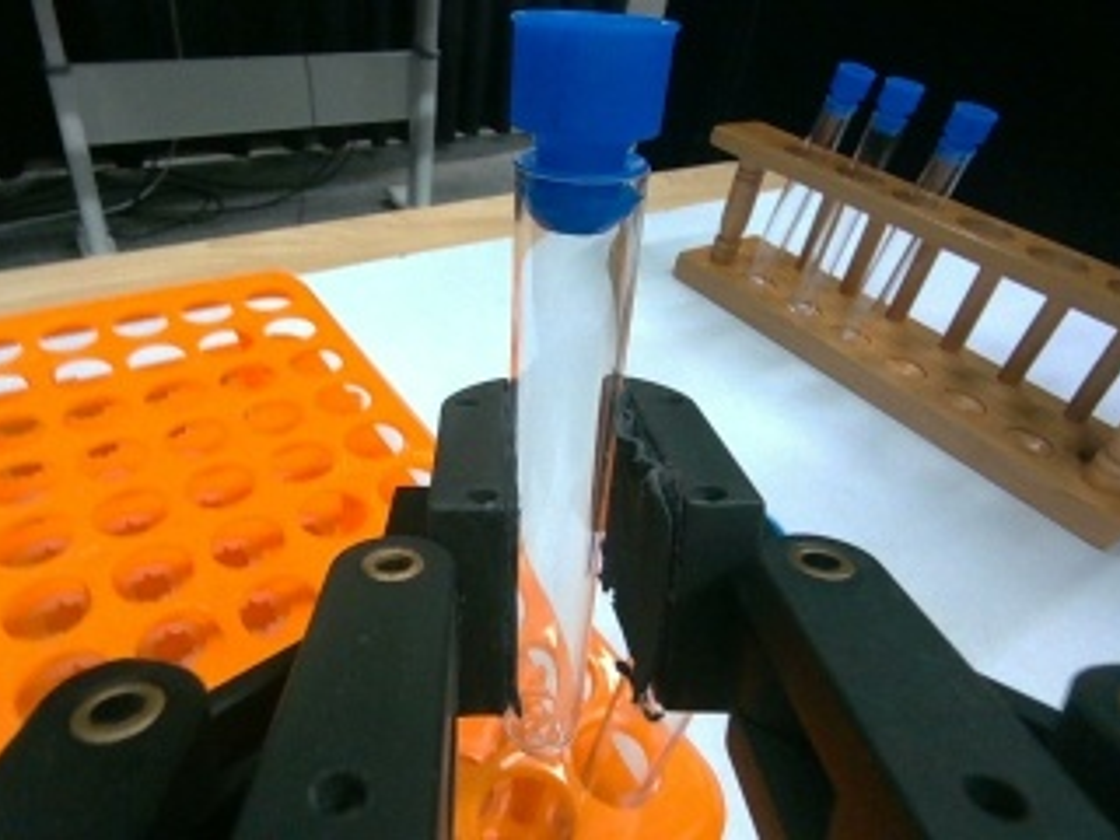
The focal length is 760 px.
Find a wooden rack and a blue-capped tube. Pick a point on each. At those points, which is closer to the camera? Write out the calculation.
Wooden rack: at (1090, 470), depth ≈ 29.7 cm
Blue-capped tube: at (852, 78), depth ≈ 33.4 cm
Compare the depths: 29.7 < 33.4
Closer to the camera: wooden rack
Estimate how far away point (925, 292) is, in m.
0.45
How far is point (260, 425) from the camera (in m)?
0.22
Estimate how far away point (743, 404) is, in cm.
34.3
